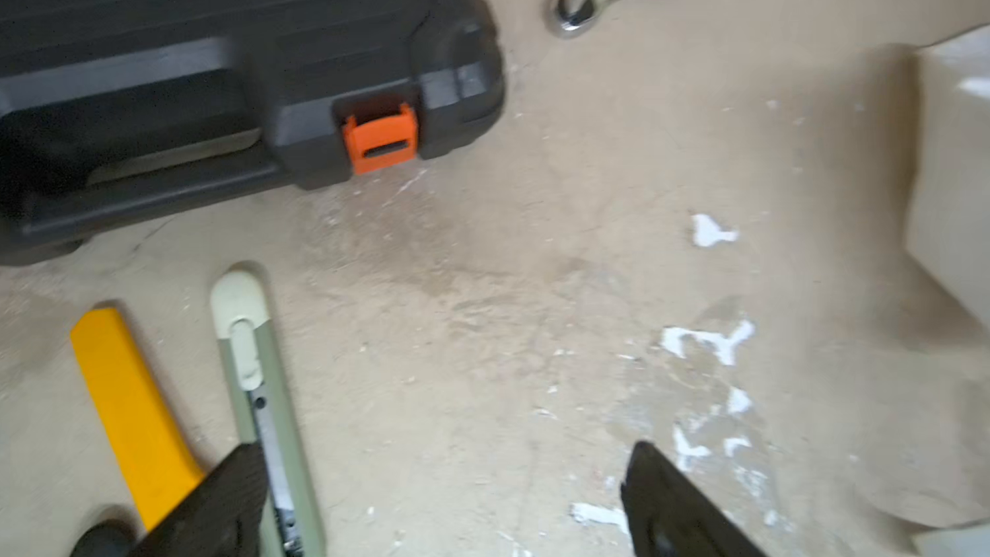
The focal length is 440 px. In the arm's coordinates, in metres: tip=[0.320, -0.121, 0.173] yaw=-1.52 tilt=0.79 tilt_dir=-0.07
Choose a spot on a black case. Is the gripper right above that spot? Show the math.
Black case: pixel (275, 2)
Where the gripper would land: (415, 413)
Gap right in the image ≈ -0.074 m
Gap up in the image ≈ 0.177 m
Image right, in the arm's axes = (cos(yaw), sin(yaw)) = (cos(-1.52), sin(-1.52)) = (0.051, -0.999)
Image up, in the arm's axes = (-sin(yaw), cos(yaw)) = (0.999, 0.051)
Move = gap right · image right + gap up · image up = -0.074 · (0.051, -0.999) + 0.177 · (0.999, 0.051) = (0.173, 0.083) m
New position = tip + move = (0.320, -0.121) + (0.173, 0.083) = (0.493, -0.038) m
Distance to move = √(0.173² + 0.083²) = 0.192 m
Lined up (within 0.02 m)? 0.192 ≥ 0.02, so no
